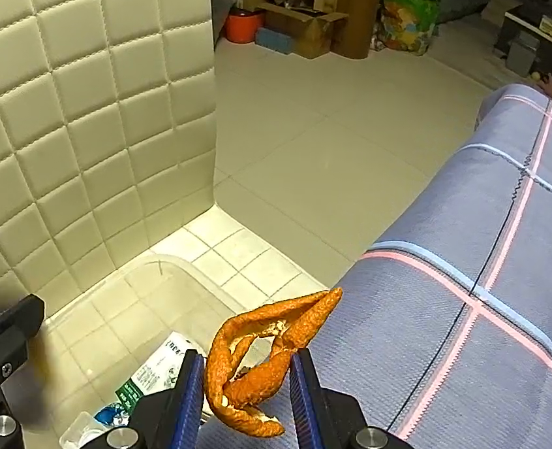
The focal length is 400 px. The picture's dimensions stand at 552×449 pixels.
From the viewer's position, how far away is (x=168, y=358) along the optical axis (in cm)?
40.8

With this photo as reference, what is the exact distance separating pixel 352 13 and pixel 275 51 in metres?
0.484

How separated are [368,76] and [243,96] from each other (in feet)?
2.418

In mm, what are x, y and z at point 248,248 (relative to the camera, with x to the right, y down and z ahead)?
(-41, 36, 614)

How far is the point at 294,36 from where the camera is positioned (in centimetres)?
204.9

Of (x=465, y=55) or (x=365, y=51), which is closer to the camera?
(x=365, y=51)

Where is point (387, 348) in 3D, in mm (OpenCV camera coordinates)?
(55, 59, 185)

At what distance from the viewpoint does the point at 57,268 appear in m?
0.464

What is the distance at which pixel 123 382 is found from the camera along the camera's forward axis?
437 mm

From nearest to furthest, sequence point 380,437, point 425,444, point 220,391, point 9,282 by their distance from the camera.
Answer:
point 380,437 → point 220,391 → point 425,444 → point 9,282

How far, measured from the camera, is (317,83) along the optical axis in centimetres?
190.7

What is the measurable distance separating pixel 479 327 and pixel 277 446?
12.7cm

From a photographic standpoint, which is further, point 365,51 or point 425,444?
point 365,51

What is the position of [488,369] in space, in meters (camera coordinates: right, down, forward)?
(0.113, 0.072, 0.180)

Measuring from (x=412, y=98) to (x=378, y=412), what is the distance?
202.8 centimetres

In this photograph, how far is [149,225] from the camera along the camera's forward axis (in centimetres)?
56.5

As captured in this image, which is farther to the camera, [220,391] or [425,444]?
[425,444]

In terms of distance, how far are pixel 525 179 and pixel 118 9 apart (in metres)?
0.409

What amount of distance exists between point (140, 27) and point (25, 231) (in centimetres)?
25.8

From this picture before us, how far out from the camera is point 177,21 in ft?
1.298

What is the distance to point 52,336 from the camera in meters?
0.471

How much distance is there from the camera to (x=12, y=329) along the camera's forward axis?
0.395 ft

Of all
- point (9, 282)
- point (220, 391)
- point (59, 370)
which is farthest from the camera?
point (59, 370)
